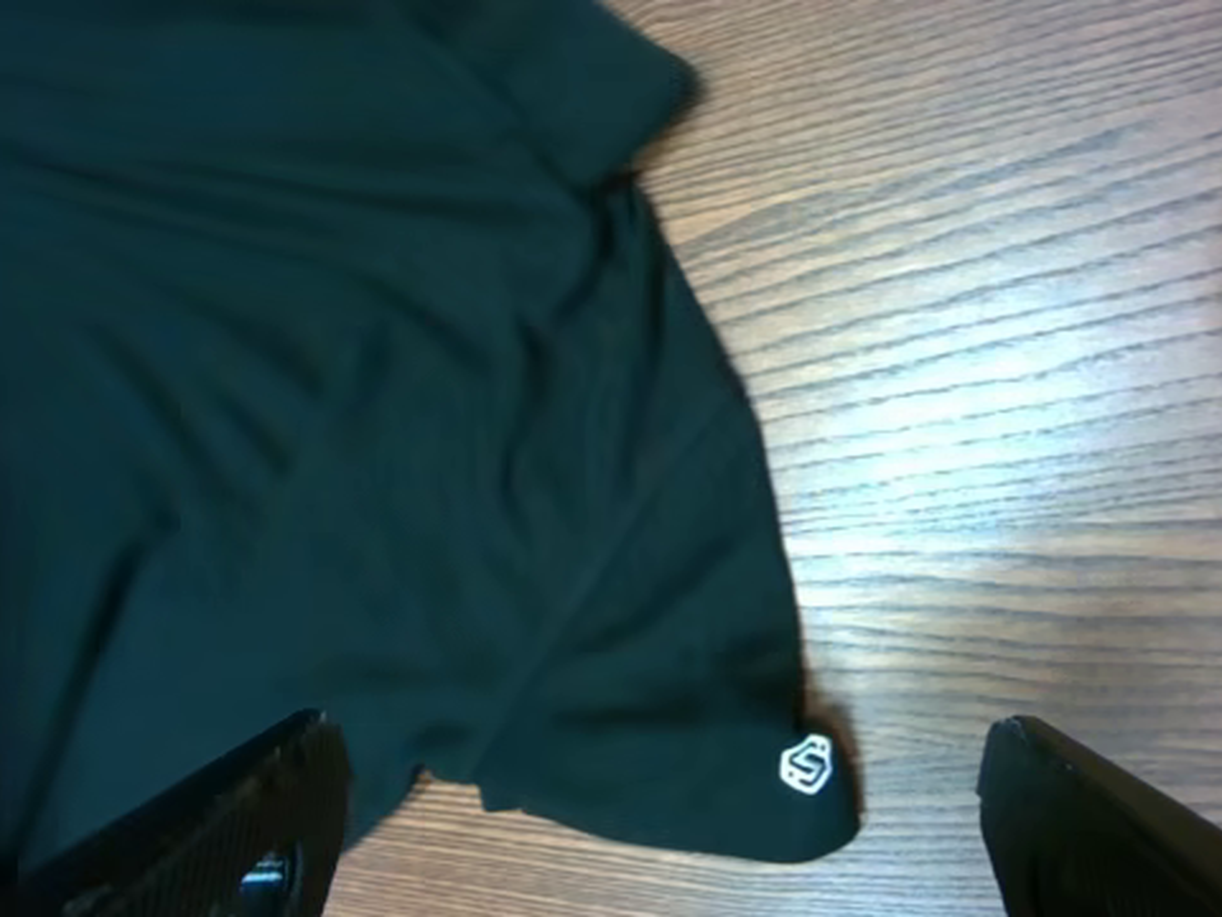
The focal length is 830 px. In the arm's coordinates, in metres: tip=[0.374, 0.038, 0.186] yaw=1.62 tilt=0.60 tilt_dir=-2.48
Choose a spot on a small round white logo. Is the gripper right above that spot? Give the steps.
Small round white logo: pixel (808, 760)
Going straight down, the gripper lands at: (878, 588)
Offset right in the picture ≈ -0.022 m
Offset up in the picture ≈ -0.059 m
Picture right, in the arm's axes = (cos(yaw), sin(yaw)) = (cos(1.62), sin(1.62)) = (-0.049, 0.999)
Picture up, in the arm's axes = (-sin(yaw), cos(yaw)) = (-0.999, -0.049)
Move = offset right × picture right + offset up × picture up = -0.022 × (-0.049, 0.999) + (-0.059) × (-0.999, -0.049) = (0.060, -0.019) m
New position = tip + move = (0.374, 0.038) + (0.060, -0.019) = (0.434, 0.019) m
Length of the move = √(0.060² + (-0.019)²) = 0.063 m
Lined up (within 0.02 m)? 0.063 ≥ 0.02, so no
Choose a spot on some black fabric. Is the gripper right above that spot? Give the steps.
Black fabric: pixel (316, 436)
Going straight down, the gripper lands at: (878, 588)
Offset right in the picture ≈ -0.242 m
Offset up in the picture ≈ 0.054 m
Picture right, in the arm's axes = (cos(yaw), sin(yaw)) = (cos(1.62), sin(1.62)) = (-0.049, 0.999)
Picture up, in the arm's axes = (-sin(yaw), cos(yaw)) = (-0.999, -0.049)
Move = offset right × picture right + offset up × picture up = -0.242 × (-0.049, 0.999) + 0.054 × (-0.999, -0.049) = (-0.042, -0.244) m
New position = tip + move = (0.374, 0.038) + (-0.042, -0.244) = (0.332, -0.206) m
Length of the move = √((-0.042)² + (-0.244)²) = 0.248 m
Lined up (within 0.02 m)? 0.248 ≥ 0.02, so no
